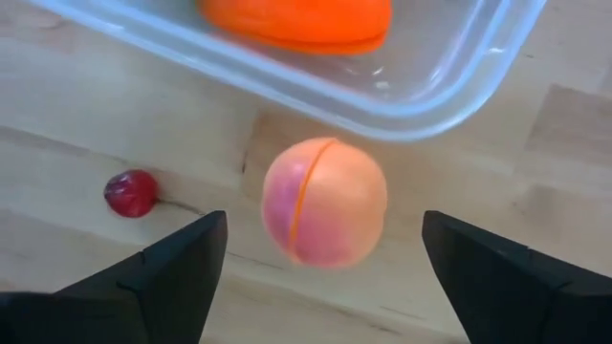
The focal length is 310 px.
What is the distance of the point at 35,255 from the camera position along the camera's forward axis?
0.572 feet

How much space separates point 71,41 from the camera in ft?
0.48

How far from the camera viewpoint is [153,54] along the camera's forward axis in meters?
0.14

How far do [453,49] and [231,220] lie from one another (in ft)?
0.43

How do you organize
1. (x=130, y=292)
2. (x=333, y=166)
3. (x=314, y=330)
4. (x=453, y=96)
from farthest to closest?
(x=314, y=330), (x=453, y=96), (x=333, y=166), (x=130, y=292)

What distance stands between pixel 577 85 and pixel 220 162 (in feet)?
0.54

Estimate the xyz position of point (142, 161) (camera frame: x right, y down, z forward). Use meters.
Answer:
(-0.082, -0.005, 0.157)

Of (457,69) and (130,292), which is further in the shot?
(457,69)

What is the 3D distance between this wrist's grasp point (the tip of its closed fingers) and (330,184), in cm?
1.4

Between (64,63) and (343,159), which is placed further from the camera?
(64,63)

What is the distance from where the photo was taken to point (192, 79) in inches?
5.73

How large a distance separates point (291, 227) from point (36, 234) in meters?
0.16

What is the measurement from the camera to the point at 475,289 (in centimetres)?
8.1

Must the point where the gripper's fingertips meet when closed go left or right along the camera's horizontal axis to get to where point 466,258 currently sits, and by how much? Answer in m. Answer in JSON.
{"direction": "right", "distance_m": 0.034}

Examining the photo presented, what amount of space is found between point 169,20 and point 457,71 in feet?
0.43

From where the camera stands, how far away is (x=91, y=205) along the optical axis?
0.17 metres

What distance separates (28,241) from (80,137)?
0.07m

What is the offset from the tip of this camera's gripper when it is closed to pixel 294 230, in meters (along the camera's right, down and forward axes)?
(-0.014, 0.003, 0.004)

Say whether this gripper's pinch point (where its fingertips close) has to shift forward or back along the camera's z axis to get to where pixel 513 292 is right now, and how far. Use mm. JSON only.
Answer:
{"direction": "back", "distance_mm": 40}

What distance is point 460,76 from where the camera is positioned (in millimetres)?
136

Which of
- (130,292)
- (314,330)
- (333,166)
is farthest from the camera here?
(314,330)

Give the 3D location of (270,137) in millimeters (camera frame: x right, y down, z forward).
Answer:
(-16, -17, 149)

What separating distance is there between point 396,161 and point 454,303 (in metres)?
0.07

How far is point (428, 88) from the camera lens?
0.14m

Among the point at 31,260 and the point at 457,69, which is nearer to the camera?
the point at 457,69

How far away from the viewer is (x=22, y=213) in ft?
0.55

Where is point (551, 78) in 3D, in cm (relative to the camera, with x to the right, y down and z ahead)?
(10.7, -4.0, 13.4)
